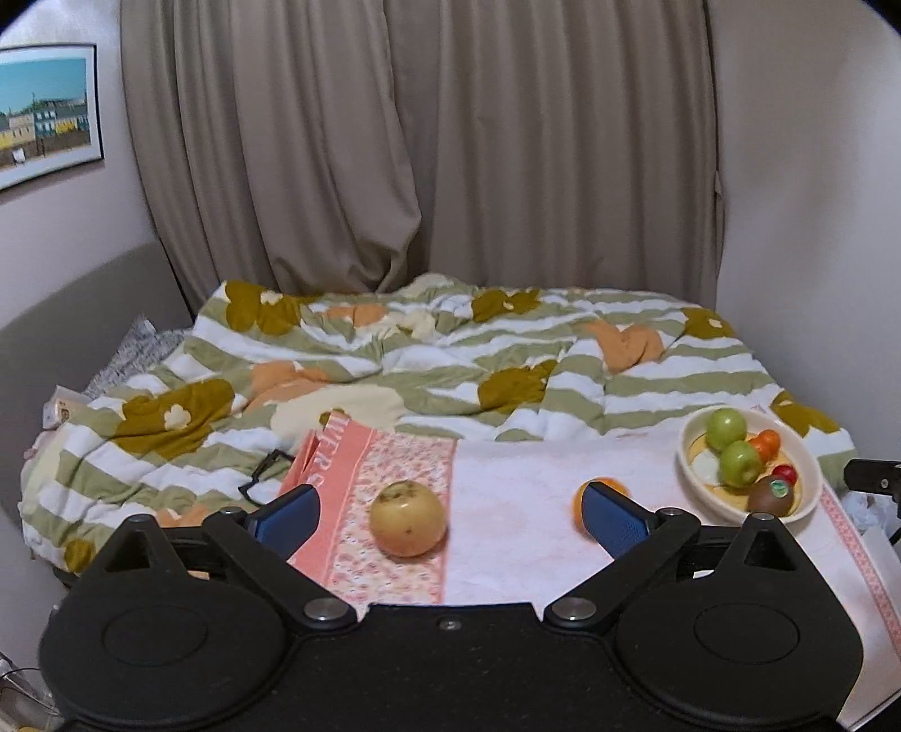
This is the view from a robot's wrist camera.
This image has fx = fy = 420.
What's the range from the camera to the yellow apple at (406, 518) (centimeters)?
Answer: ~36.3cm
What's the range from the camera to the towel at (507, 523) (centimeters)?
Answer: ~41.2cm
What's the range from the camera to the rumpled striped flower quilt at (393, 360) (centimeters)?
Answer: ~106.1cm
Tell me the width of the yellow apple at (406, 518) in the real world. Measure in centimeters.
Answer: ~7.4cm
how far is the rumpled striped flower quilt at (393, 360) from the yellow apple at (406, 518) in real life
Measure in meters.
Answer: ~0.732m
